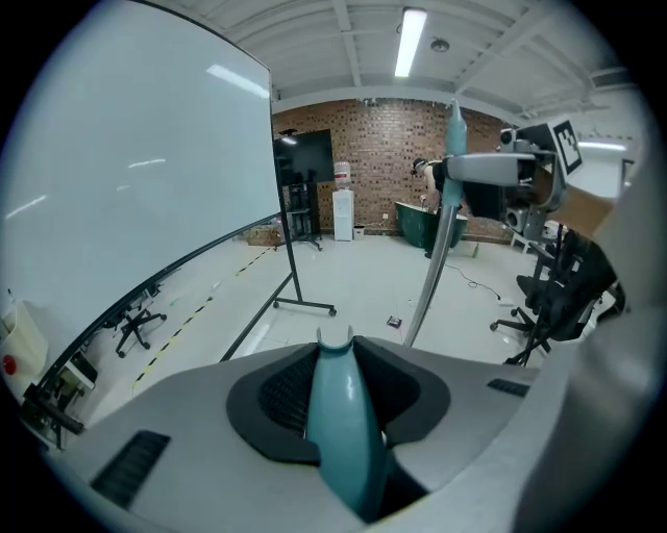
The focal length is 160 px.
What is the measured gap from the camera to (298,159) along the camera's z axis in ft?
6.157

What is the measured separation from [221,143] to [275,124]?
2.839m

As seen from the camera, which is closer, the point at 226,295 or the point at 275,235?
the point at 226,295

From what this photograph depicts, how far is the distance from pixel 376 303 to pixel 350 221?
1588 mm

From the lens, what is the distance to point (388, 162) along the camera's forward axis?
2265 millimetres

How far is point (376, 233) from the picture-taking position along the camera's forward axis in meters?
2.888

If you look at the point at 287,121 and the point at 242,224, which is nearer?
the point at 242,224

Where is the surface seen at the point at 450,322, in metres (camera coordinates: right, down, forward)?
(0.908, 0.465, 1.041)

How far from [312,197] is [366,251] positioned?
1.311m

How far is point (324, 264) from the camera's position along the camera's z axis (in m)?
1.970

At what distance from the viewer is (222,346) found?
3.059ft

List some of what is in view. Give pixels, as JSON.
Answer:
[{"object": "handle", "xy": [339, 417]}]

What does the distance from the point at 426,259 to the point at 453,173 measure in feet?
7.122

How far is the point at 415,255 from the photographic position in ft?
6.883

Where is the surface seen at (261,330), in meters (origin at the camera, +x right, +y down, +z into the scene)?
(-0.572, 0.513, 1.082)

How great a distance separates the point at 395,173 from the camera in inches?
91.51

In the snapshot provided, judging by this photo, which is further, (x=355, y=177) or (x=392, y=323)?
(x=355, y=177)

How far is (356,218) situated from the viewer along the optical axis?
111.00 inches
